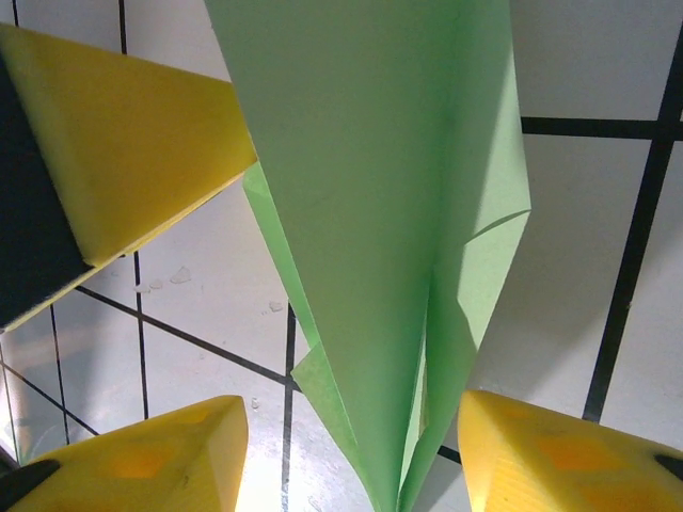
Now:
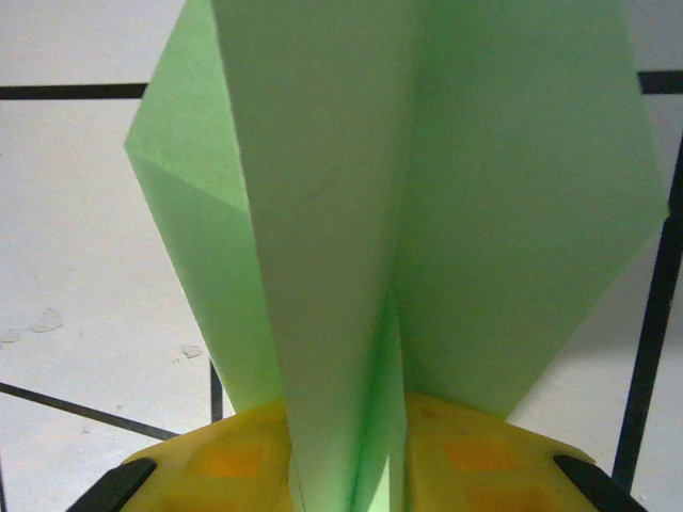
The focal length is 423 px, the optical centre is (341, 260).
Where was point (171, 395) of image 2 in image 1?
[260, 337]
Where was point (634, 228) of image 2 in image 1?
[604, 242]
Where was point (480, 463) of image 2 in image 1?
on the gripper
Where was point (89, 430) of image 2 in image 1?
[203, 357]
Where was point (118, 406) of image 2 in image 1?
[224, 342]
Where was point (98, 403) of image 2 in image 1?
[210, 338]
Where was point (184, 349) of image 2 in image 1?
[270, 304]
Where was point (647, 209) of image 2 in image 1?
[614, 227]
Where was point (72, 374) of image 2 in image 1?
[194, 315]
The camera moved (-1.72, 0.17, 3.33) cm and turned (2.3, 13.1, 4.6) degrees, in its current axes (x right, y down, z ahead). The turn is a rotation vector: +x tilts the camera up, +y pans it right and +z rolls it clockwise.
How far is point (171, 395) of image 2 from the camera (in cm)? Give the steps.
Match in image 1: (260, 337)
Lens distortion: small
Corrected for the turn = (260, 337) rotated by (-2.3, -13.1, -4.6) degrees = (160, 372)
Parallax in y = 372 − 395 = -23 px
Pixels from centre = 372 − 260 = 112 px
Depth = (focal length × move down − pixels from centre × move ahead) ÷ parallax = (423 × 0.17 − 112 × 3.33) ÷ (-23) = (71.91 − 372.96) ÷ (-23) = -301.05 ÷ (-23) = 13.1 cm
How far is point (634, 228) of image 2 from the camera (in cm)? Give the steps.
Match in image 1: (604, 242)
Lens distortion: small
Corrected for the turn = (604, 242) rotated by (-2.3, -13.1, -4.6) degrees = (483, 245)
Parallax in x = 483 − 634 = -151 px
Pixels from centre = 483 − 341 = 142 px
Depth = (focal length × move right − pixels from centre × move ahead) ÷ parallax = (423 × (-1.72) − 142 × 3.33) ÷ (-151) = (-727.56 − 472.86) ÷ (-151) = -1200.42 ÷ (-151) = 7.9 cm
